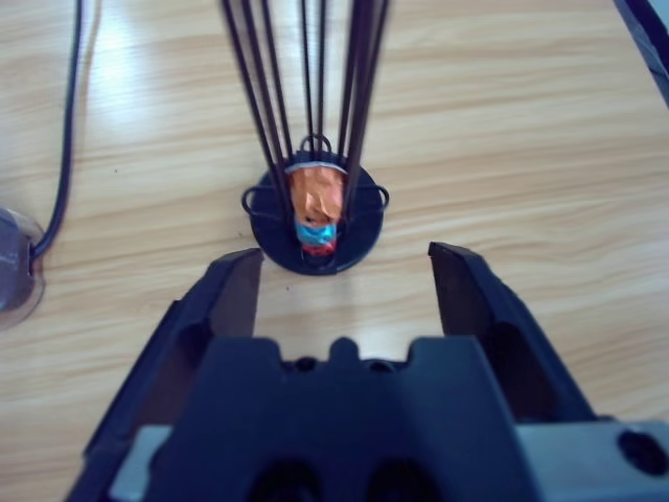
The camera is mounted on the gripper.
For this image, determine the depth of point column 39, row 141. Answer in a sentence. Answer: From the viewpoint of this photo, point column 39, row 141 is 261 mm away.
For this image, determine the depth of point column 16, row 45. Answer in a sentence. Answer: From the viewpoint of this photo, point column 16, row 45 is 282 mm away.
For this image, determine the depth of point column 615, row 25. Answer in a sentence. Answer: From the viewpoint of this photo, point column 615, row 25 is 348 mm away.
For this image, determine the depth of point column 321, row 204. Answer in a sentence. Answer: From the viewpoint of this photo, point column 321, row 204 is 157 mm away.
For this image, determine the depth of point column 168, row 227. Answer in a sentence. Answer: From the viewpoint of this photo, point column 168, row 227 is 253 mm away.
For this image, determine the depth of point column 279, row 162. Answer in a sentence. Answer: From the viewpoint of this photo, point column 279, row 162 is 154 mm away.
